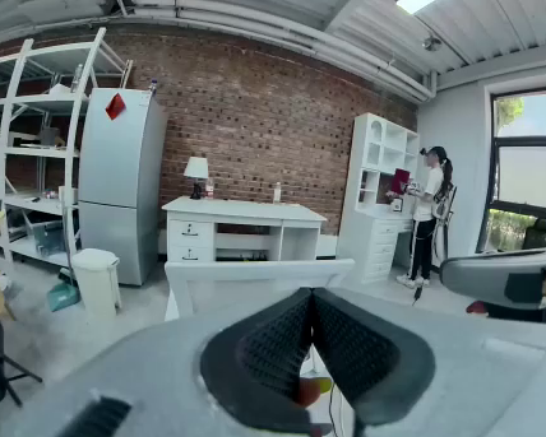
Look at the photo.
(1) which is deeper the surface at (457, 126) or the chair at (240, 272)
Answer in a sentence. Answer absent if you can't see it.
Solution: The surface at (457, 126) is the more distant one.
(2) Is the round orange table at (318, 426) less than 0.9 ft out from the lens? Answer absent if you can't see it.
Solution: absent
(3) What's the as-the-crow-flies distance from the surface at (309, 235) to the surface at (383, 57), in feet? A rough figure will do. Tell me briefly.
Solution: About 8 ft apart.
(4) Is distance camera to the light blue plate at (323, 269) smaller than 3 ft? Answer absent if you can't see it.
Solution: absent
